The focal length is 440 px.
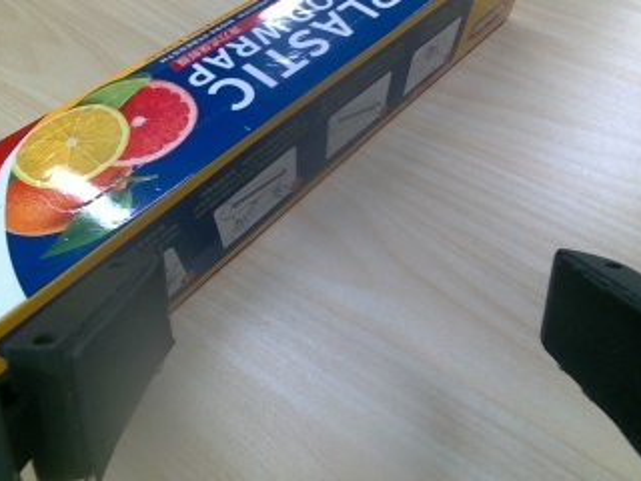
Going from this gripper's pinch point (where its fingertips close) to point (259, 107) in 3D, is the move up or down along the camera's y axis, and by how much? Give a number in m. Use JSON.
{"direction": "up", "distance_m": 0.048}

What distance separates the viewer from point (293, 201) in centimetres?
17.3

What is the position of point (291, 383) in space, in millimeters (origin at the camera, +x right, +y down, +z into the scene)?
(-9, 45, 138)

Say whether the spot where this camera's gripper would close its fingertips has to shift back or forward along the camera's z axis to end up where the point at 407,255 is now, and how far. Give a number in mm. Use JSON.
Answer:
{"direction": "forward", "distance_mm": 52}

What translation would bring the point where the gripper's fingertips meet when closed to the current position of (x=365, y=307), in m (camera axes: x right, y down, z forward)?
(0.008, 0.017, 0.040)

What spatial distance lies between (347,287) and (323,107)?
6.4cm

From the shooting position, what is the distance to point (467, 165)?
189mm

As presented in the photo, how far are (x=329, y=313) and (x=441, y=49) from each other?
13.3cm

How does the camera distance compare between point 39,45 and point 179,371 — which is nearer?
point 179,371

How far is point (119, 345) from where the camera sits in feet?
0.244

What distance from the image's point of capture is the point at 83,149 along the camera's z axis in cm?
12.8

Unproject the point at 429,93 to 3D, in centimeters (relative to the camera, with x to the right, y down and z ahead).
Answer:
(5.3, -7.2, 21.3)

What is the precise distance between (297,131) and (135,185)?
56 millimetres

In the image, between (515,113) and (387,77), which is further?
(515,113)

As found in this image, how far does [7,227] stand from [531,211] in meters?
0.180

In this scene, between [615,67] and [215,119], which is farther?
[615,67]

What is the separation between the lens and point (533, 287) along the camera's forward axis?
6.22 inches

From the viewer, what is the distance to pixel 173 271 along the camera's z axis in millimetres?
136

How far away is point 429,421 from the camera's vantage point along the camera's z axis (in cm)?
13.3

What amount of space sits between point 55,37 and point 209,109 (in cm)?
16.2

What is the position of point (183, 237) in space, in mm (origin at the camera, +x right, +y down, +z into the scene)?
(-42, -1, 133)

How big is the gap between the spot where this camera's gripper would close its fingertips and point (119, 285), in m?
0.056

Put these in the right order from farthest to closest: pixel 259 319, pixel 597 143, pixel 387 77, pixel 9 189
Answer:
pixel 597 143
pixel 387 77
pixel 259 319
pixel 9 189

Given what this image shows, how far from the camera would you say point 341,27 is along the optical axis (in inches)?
6.24

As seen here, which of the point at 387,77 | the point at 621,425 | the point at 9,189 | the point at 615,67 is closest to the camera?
the point at 621,425

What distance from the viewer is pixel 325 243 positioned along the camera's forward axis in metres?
0.166

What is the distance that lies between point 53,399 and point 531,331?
141mm
